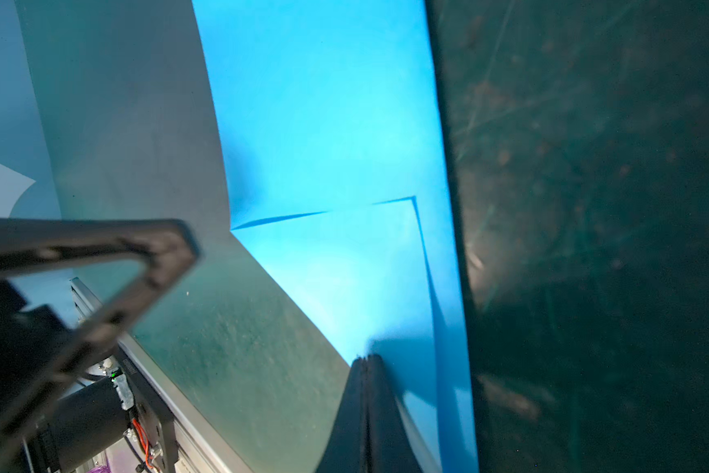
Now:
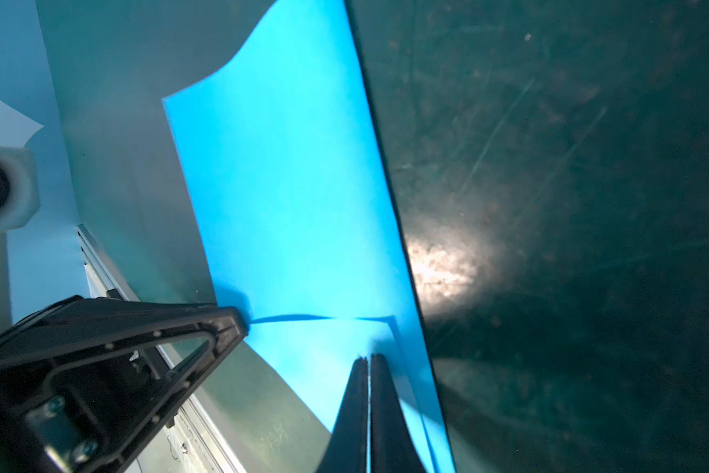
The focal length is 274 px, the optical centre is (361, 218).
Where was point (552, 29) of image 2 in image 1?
out of view
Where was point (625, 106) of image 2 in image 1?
out of view
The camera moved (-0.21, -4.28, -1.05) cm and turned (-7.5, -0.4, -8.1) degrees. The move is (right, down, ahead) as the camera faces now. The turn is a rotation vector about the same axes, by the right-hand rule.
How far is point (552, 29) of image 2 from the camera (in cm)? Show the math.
Match in image 1: out of view, so can't triangulate
Depth ≈ 5.6 cm
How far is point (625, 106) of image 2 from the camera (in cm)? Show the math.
Match in image 1: out of view, so can't triangulate
Depth ≈ 5.2 cm
